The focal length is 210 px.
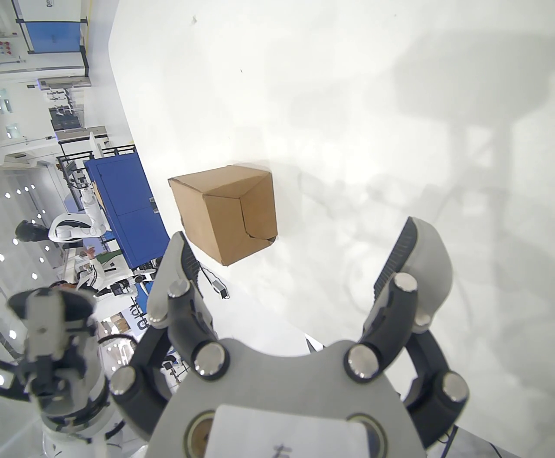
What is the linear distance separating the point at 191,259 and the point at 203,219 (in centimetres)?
9.2

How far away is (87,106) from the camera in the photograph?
14.090 feet

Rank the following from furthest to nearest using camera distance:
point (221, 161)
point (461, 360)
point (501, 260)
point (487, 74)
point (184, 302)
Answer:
point (221, 161) → point (461, 360) → point (501, 260) → point (487, 74) → point (184, 302)

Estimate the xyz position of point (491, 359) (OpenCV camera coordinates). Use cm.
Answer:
(14.2, 10.0, 13.3)

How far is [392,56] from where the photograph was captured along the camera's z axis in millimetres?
119

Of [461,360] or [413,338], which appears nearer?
[413,338]

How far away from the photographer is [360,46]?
128mm

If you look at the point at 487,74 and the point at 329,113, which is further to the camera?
the point at 329,113

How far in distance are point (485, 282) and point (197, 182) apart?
0.231 m

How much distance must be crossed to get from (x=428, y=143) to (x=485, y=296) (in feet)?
0.338

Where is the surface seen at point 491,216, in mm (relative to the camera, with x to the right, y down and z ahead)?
(114, 0, 112)

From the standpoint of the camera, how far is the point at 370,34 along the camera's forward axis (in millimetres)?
122

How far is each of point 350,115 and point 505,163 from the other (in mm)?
92

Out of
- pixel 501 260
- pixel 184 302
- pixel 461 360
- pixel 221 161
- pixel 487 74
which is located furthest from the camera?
pixel 221 161

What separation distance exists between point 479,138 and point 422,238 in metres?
0.071

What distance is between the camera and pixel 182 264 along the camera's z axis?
94 millimetres

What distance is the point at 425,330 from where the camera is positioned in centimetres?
7.5

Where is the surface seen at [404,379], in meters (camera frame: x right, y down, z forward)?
(0.115, 0.159, 0.194)

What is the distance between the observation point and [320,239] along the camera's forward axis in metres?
0.207

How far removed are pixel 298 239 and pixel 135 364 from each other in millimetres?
181

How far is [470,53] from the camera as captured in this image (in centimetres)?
9.6

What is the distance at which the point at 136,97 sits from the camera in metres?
0.457

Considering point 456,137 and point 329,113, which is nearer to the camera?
point 456,137
